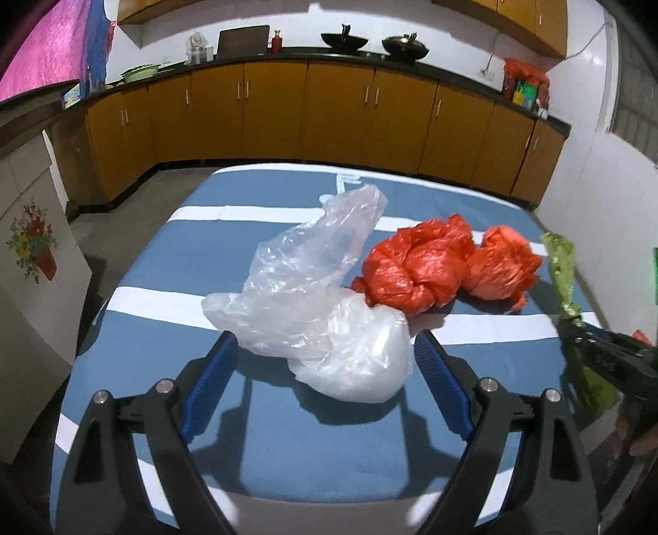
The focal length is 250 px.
Operator: Need the farther of point (362, 199) and point (180, 221) from the camera.
1. point (180, 221)
2. point (362, 199)
Robot: 1
Operator: Find the real distance, not the image one, between point (484, 457) and point (295, 63).
1. 2714 mm
2. 7823 mm
3. 1599 mm
4. 4608 mm
Robot: 3
Operator: Depth-wise, which is further back, point (202, 134) or point (484, 457)?
1. point (484, 457)
2. point (202, 134)
Robot: 2
Operator: Point (180, 221) from point (202, 134), distance?
1. 1547 mm
2. 2553 mm
3. 938 mm
Robot: 1
Operator: If I'm looking through this camera, how far away is point (303, 254)?
1. 279 mm
2. 123 mm
3. 185 mm
4. 421 mm
Robot: 2
Operator: Is it point (295, 63) or point (357, 321) that's farther from the camera?
1. point (295, 63)
2. point (357, 321)
Robot: 1
Operator: dist point (362, 199) to point (303, 254)?
1. 90 mm
2. 188 mm
3. 43 mm
Robot: 3
